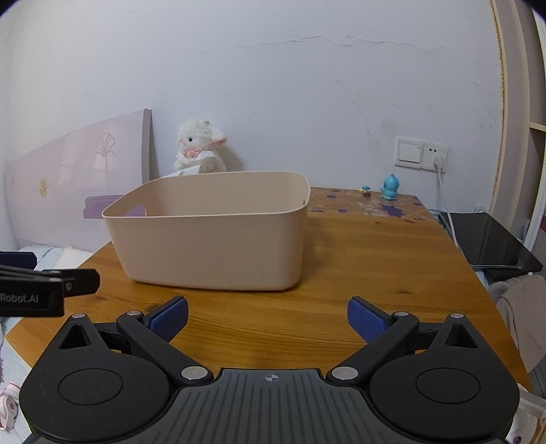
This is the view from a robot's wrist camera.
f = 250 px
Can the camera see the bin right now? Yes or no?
yes

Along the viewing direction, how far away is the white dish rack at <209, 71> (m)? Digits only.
not found

